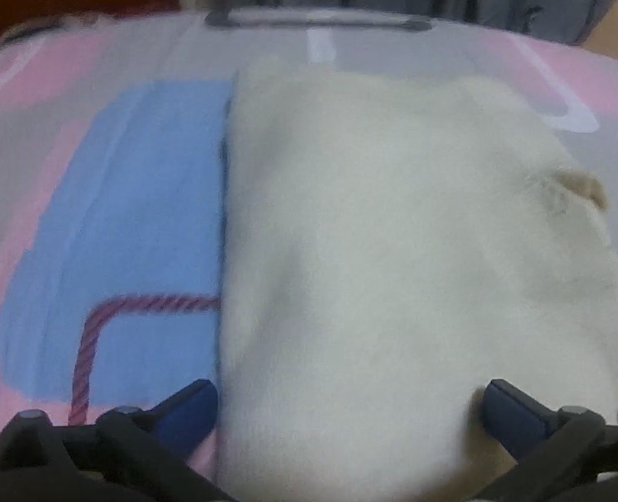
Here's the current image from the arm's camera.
farther one between the spot at (494, 283) and the spot at (73, 181) ... spot at (73, 181)
the spot at (450, 9) vs the spot at (142, 441) closest ... spot at (142, 441)
more distant of the spot at (20, 19) / the spot at (372, 102) ... spot at (20, 19)
estimated 3D distance, the spot at (20, 19) to the spot at (450, 9) (cm) ... 138.9
Euclidean distance the spot at (142, 441) to the spot at (494, 283) (cm) ... 13.5
camera depth of the spot at (284, 467) (cm) ... 11.1
straight-line distance the spot at (284, 467) to the spot at (372, 102) (cm) ... 18.3
